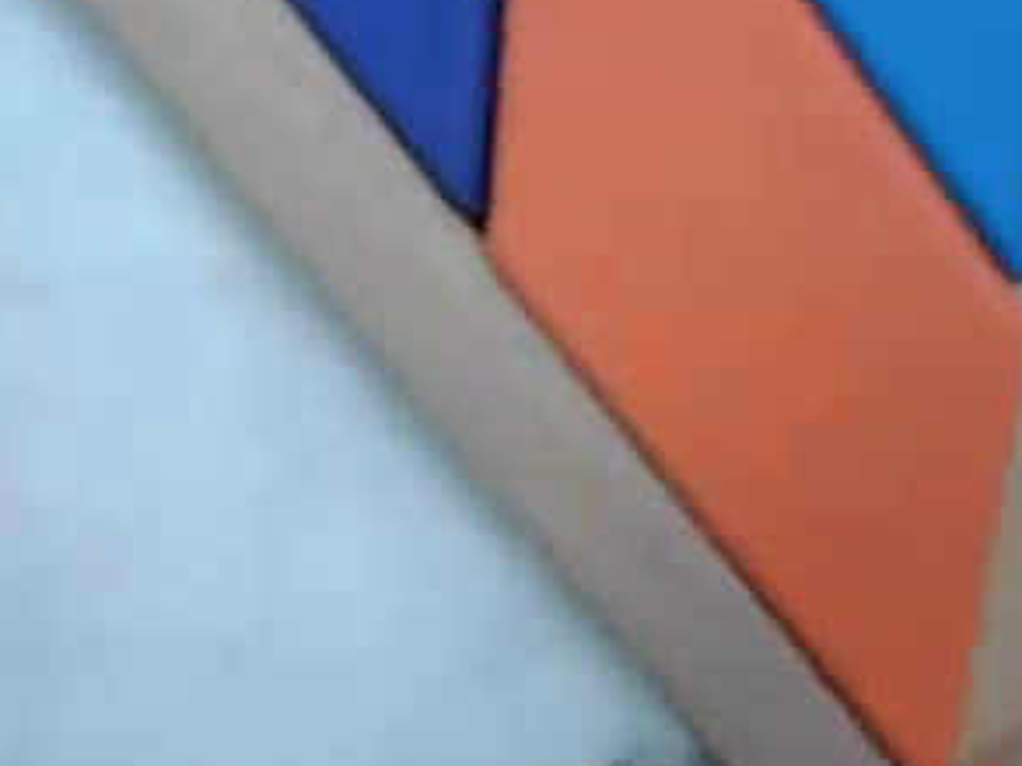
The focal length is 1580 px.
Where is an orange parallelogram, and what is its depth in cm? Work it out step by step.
Pixel: (722, 222)
Opposite edges: (574, 357), (894, 130)
Size in pixels = sqrt((894 - 574)^2 + (357 - 130)^2) = 392 px
True size ≈ 2.9 cm
Depth = focal length * true size / size in pixels = 1580 * 2.9 / 392 = 11.7 cm
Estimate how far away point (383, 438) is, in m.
0.122
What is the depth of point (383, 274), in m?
0.117
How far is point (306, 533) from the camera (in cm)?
12.3
